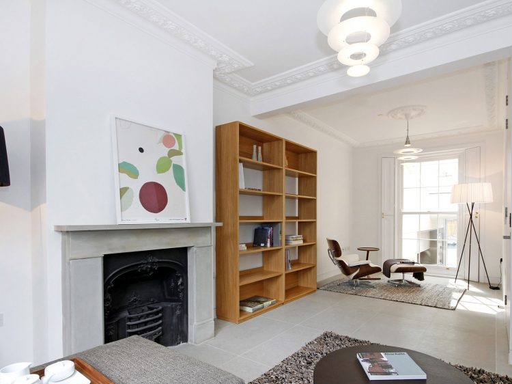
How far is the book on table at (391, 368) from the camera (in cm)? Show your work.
Opposite edges: (356, 354), (426, 378)
True span ≈ 38.4 cm
Span in pixels = √((426 − 356)² + (378 − 354)²) = 74 px
Focal length ≈ 300 px
Depth = focal length × true span ÷ span in pixels = 300 × 38.4 ÷ 74 = 155.7 cm
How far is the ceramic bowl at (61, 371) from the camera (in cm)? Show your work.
Opposite edges: (43, 377), (75, 368)
True span ≈ 14.4 cm
Span in pixels = √((75 − 43)² + (377 − 368)²) = 33 px
Depth = focal length × true span ÷ span in pixels = 300 × 14.4 ÷ 33 = 130.9 cm
